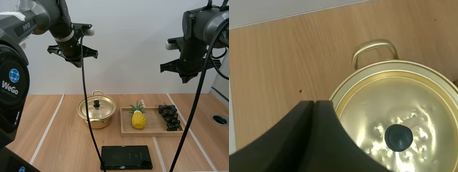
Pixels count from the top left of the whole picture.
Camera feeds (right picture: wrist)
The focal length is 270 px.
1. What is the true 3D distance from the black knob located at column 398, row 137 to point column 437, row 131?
That's roughly 5.4 cm.
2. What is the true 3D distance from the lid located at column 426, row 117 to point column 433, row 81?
That's roughly 4.1 cm.
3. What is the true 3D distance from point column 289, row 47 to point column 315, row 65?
That's roughly 4.8 cm.
